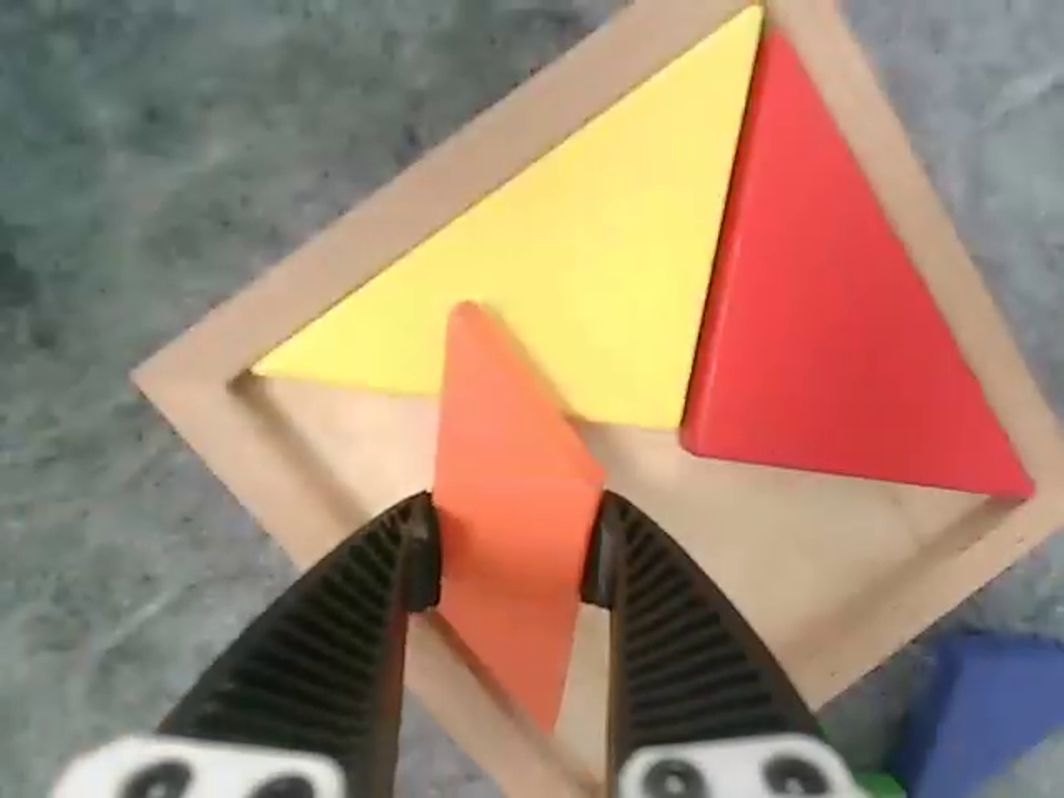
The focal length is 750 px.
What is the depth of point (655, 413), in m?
0.12
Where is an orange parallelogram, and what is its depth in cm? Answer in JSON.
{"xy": [507, 482], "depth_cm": 11.4}
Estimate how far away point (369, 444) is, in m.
0.12
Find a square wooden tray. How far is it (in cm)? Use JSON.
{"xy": [218, 418], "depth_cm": 11.5}
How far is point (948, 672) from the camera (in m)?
0.15
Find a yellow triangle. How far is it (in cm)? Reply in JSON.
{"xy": [566, 268], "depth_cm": 11.9}
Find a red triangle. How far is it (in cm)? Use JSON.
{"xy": [815, 333], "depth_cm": 12.7}
